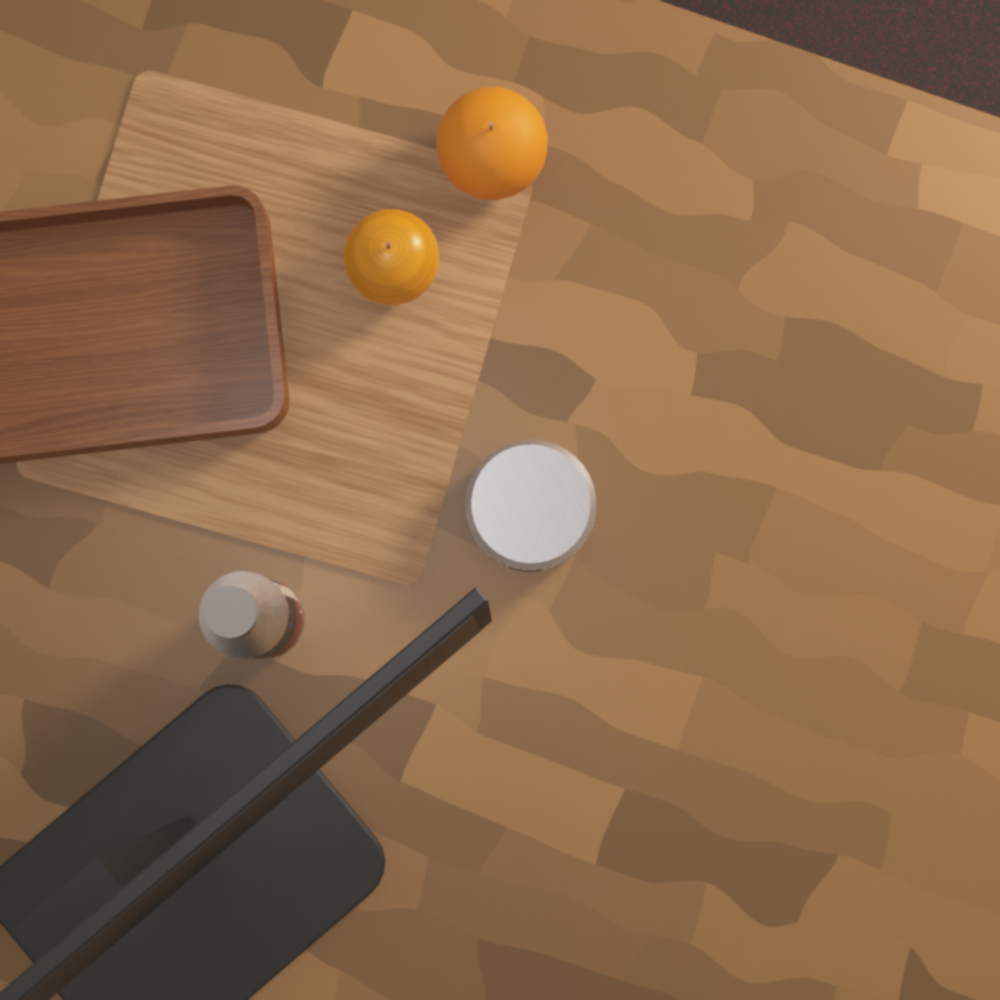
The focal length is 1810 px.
(1) What's the camera depth reading for the bottle near 251,616? Give it in centimeters. Answer in JSON.
Solution: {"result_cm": 104.7}
(2) What's the camera depth reading for the can near 530,505? Give it in centimeters. Answer in JSON.
Solution: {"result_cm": 117.2}
(3) What's the camera depth reading for pixel 41,751? Give it in centimeters. Answer in JSON.
Solution: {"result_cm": 119.3}
(4) What's the camera depth reading for pixel 80,365? Give it in centimeters. Answer in JSON.
Solution: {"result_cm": 121.1}
(5) What's the camera depth reading for pixel 143,979? Give it in centimeters. Answer in JSON.
Solution: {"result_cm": 116.9}
(6) What's the camera depth reading for pixel 735,157? Give it in centimeters. Answer in JSON.
Solution: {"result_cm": 123.0}
